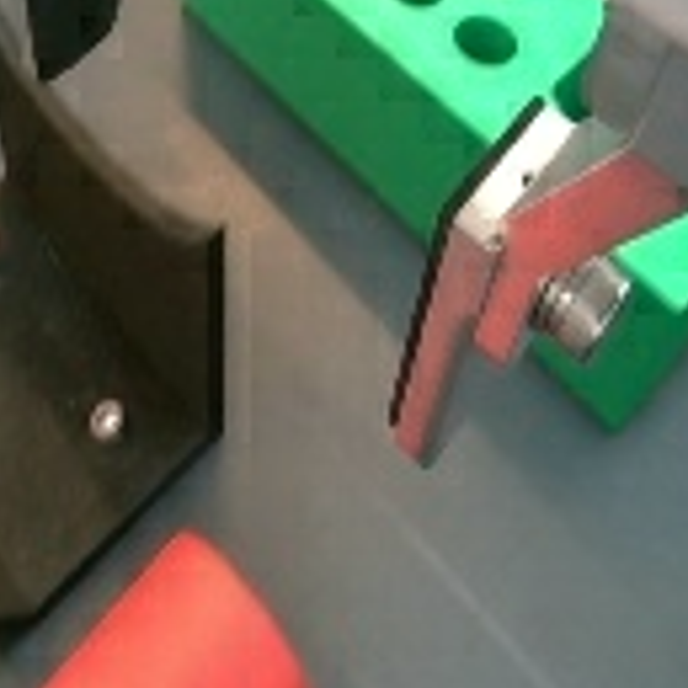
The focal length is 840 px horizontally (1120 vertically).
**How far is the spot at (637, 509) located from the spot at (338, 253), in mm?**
Looks like 118 mm.

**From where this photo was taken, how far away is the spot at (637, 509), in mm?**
The spot at (637, 509) sits about 280 mm away.

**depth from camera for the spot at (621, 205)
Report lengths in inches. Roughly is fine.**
Looks like 4 in.

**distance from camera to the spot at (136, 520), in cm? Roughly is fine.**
Estimated at 25 cm.

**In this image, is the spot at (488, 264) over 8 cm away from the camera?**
yes

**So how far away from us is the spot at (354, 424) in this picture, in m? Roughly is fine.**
Looks like 0.28 m.

